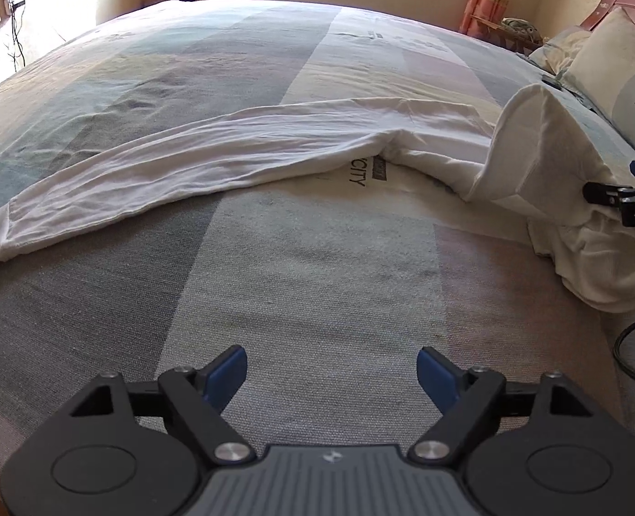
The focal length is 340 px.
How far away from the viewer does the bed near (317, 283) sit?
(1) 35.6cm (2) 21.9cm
2
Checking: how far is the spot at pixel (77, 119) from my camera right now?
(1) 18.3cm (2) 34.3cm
2
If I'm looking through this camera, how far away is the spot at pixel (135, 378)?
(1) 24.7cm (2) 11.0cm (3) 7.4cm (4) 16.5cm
4
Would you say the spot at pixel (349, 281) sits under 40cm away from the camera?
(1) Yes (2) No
1
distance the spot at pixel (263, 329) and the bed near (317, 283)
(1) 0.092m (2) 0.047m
2
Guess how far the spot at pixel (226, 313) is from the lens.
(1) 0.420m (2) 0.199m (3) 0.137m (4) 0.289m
2
